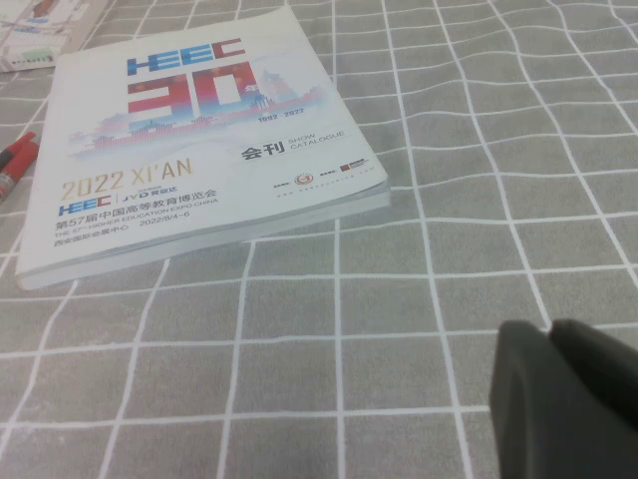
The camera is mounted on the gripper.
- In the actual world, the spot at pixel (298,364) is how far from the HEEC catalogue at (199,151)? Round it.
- about 17cm
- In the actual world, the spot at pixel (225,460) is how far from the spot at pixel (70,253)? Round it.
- about 15cm
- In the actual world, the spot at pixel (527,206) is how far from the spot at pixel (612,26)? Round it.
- about 23cm
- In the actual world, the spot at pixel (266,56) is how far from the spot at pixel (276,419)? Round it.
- about 30cm
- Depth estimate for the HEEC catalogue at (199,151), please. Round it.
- about 37cm
